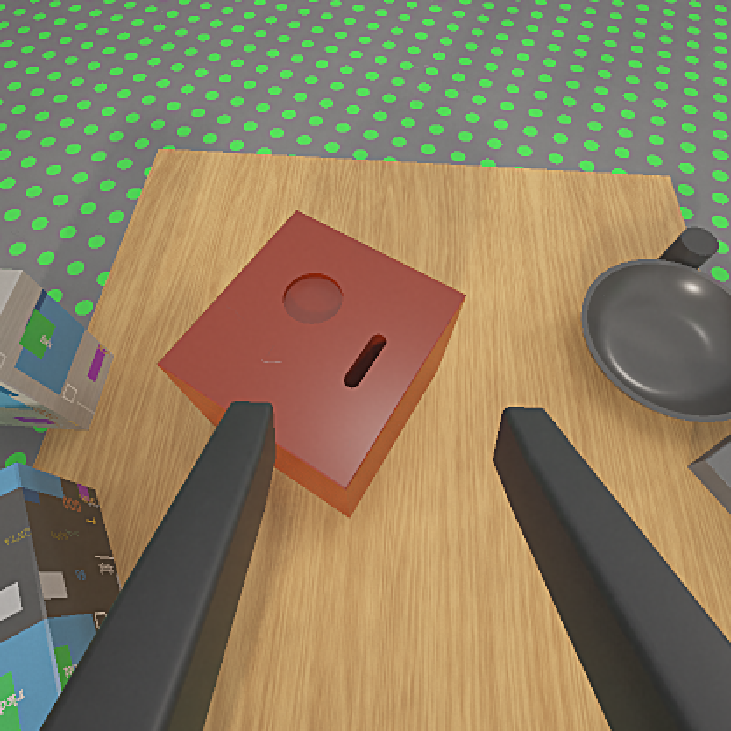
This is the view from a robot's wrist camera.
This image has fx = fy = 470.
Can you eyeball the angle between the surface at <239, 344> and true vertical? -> 90°
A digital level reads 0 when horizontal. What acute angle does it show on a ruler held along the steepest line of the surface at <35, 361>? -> 90°
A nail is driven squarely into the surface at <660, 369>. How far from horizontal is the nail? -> 90°
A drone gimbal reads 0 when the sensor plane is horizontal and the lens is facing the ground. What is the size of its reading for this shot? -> 24°
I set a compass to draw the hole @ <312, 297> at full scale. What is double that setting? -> 0.9 inches
